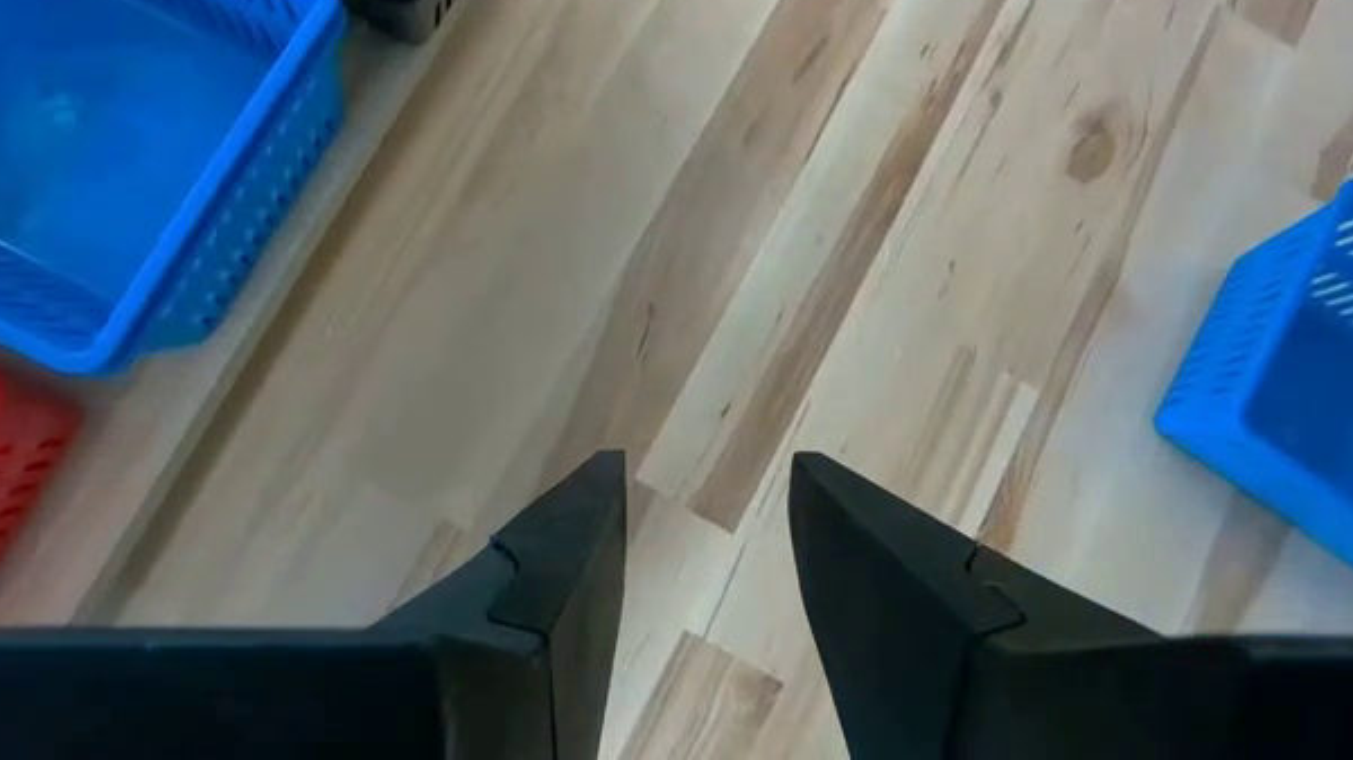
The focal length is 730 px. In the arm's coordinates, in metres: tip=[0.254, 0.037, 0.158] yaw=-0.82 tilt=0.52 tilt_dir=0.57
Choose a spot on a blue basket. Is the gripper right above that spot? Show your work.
Blue basket: pixel (136, 107)
Spot straight below the gripper: (635, 482)
Gap right in the image ≈ -0.166 m
Gap up in the image ≈ 0.121 m
Image right, in the arm's axes = (cos(yaw), sin(yaw)) = (cos(-0.82), sin(-0.82)) = (0.682, -0.731)
Image up, in the arm's axes = (-sin(yaw), cos(yaw)) = (0.731, 0.682)
Move = gap right × image right + gap up × image up = -0.166 × (0.682, -0.731) + 0.121 × (0.731, 0.682) = (-0.025, 0.204) m
Goal = tip + move = (0.254, 0.037) + (-0.025, 0.204) = (0.229, 0.241) m
Length of the move = √((-0.025)² + 0.204²) = 0.206 m
Lined up (within 0.02 m)? 0.206 ≥ 0.02, so no
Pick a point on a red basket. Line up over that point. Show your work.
Red basket: pixel (1, 425)
Spot straight below the gripper: (635, 482)
Gap right in the image ≈ -0.160 m
Gap up in the image ≈ 0.014 m
Image right, in the arm's axes = (cos(yaw), sin(yaw)) = (cos(-0.82), sin(-0.82)) = (0.682, -0.731)
Image up, in the arm's axes = (-sin(yaw), cos(yaw)) = (0.731, 0.682)
Move = gap right × image right + gap up × image up = -0.160 × (0.682, -0.731) + 0.014 × (0.731, 0.682) = (-0.099, 0.127) m
Goal = tip + move = (0.254, 0.037) + (-0.099, 0.127) = (0.155, 0.164) m
Length of the move = √((-0.099)² + 0.127²) = 0.161 m
Lined up already (within 0.02 m)? 0.161 ≥ 0.02, so no
